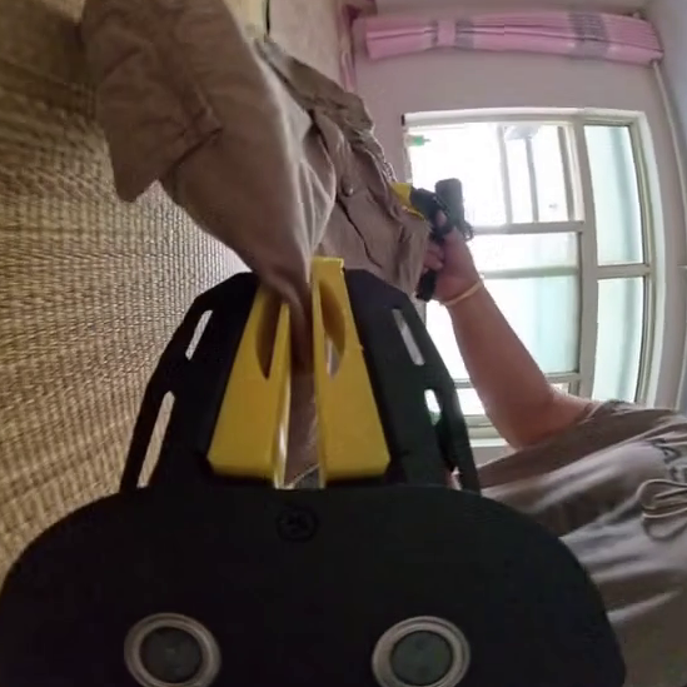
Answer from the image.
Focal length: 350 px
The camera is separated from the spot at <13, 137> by 4.4 in.
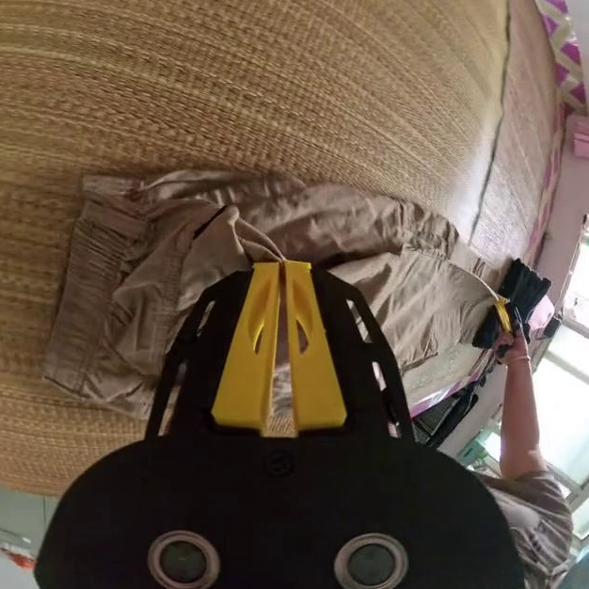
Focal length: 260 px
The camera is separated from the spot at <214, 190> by 9.1 in.
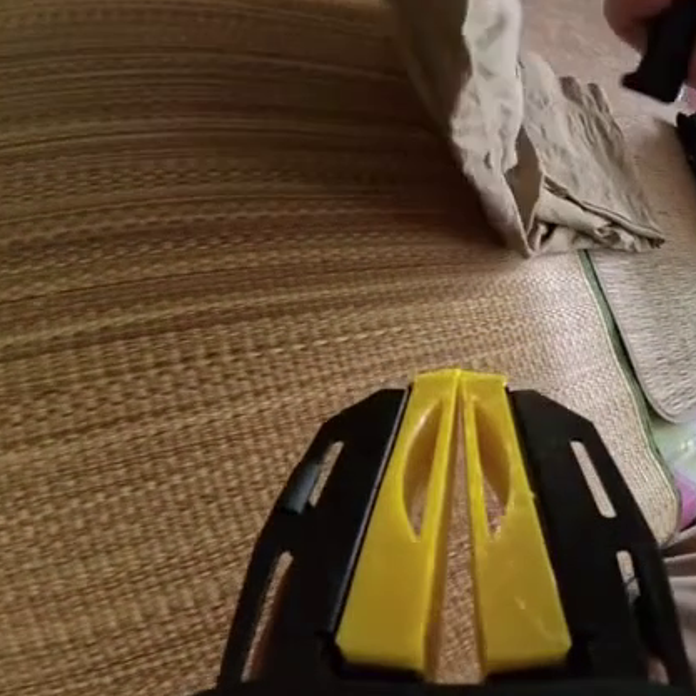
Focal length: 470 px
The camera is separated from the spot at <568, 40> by 33.0 in.
